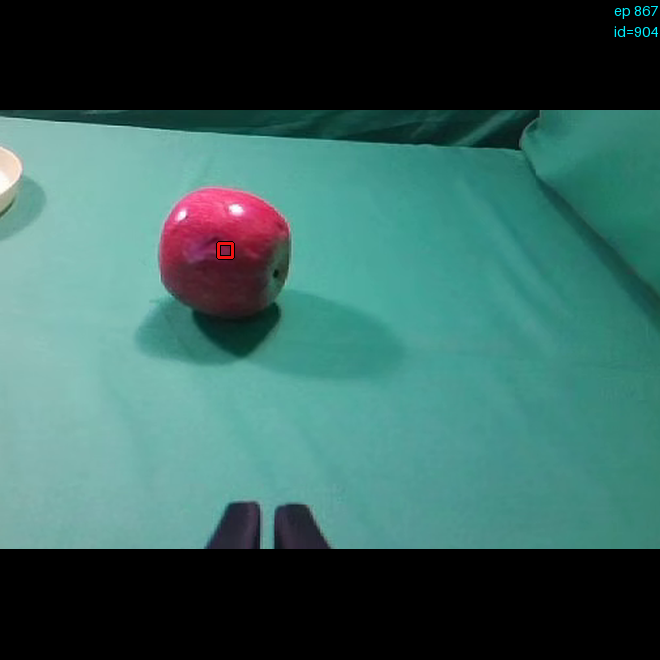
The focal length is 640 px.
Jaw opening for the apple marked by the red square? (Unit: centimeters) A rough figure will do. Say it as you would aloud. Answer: Eight centimetres.
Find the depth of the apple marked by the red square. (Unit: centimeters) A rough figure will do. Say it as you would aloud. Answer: Thirty-six centimetres.
